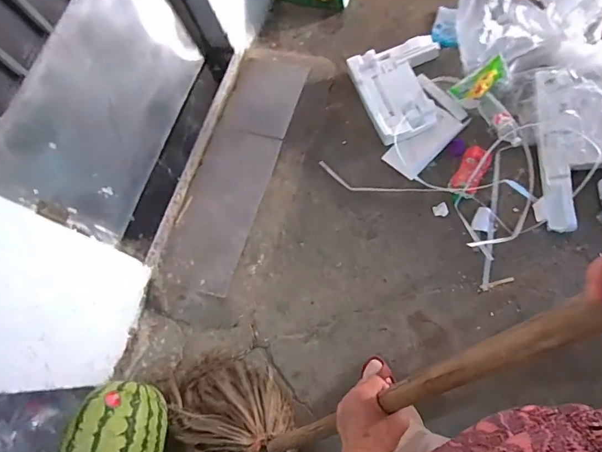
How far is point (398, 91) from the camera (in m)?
1.45
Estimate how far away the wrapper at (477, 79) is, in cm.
140.4
